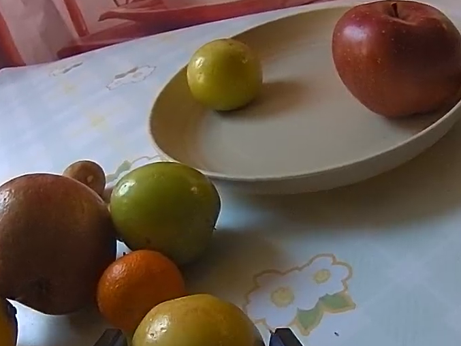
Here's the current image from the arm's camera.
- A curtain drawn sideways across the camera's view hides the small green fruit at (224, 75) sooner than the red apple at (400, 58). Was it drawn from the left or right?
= left
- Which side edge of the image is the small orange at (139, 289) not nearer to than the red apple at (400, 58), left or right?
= right
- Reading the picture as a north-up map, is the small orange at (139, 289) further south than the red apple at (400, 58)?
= yes
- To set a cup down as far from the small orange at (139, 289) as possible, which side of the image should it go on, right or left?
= right
